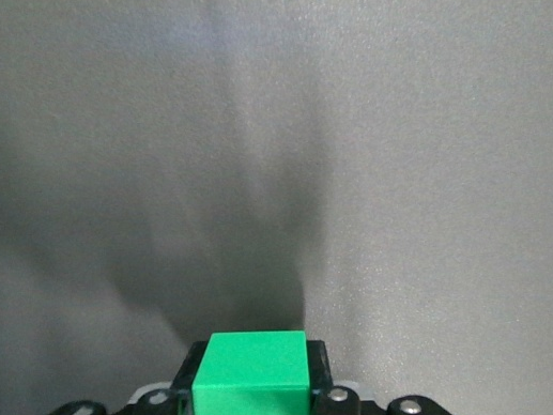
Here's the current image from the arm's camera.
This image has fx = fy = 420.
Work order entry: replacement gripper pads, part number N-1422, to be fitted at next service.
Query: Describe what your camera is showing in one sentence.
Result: A green block sits between black gripper fingers at the bottom edge of the view, with a plain grey surface filling the rest and soft shadows falling across it.
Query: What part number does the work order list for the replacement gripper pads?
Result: The work order lists part number N-1422.
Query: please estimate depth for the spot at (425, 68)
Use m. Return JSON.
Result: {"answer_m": 0.151}
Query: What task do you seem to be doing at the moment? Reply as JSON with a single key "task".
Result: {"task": "gripping or handling a green block over a grey surface"}
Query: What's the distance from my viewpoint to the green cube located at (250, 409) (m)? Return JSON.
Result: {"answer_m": 0.118}
